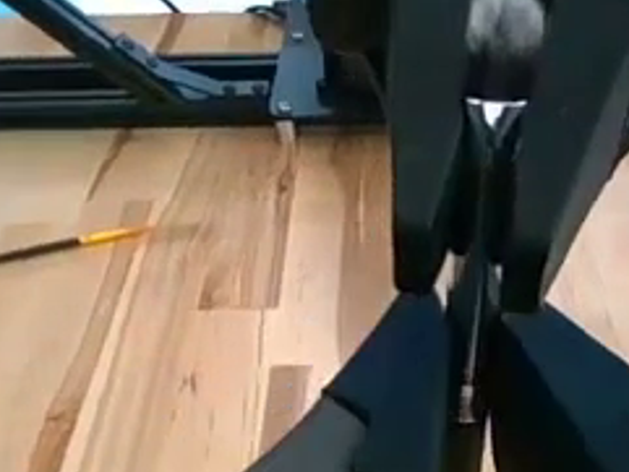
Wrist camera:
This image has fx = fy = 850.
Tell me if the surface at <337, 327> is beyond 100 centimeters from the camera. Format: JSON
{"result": false}
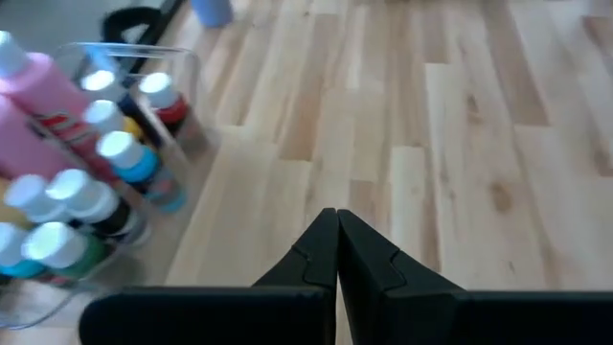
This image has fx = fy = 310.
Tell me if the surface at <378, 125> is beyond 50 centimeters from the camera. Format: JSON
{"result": false}
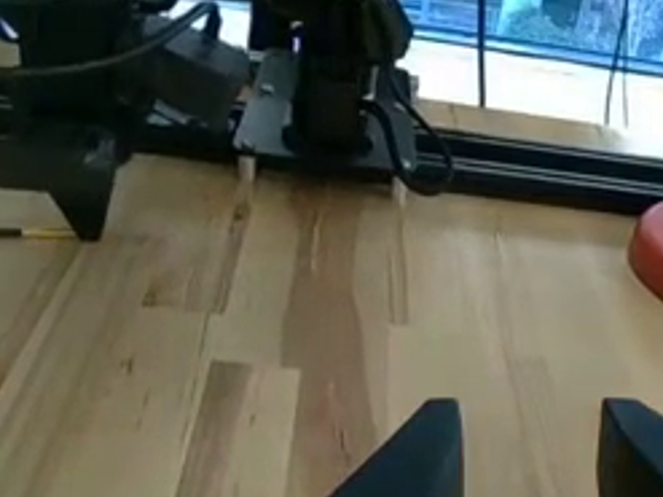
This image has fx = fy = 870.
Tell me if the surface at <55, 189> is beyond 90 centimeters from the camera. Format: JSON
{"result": false}
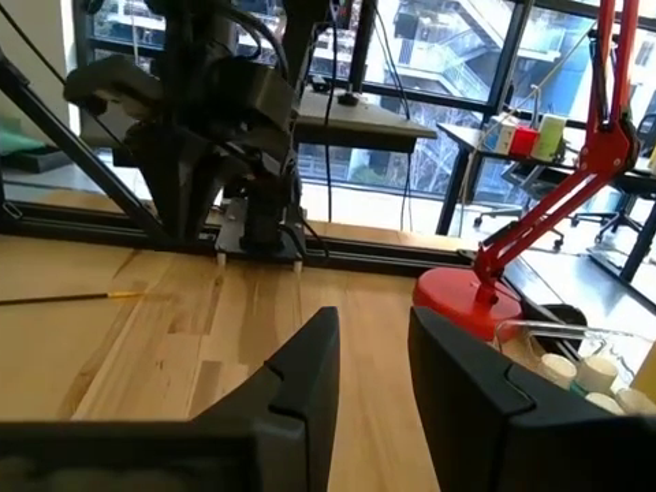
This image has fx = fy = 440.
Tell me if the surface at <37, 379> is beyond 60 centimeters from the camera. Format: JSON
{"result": false}
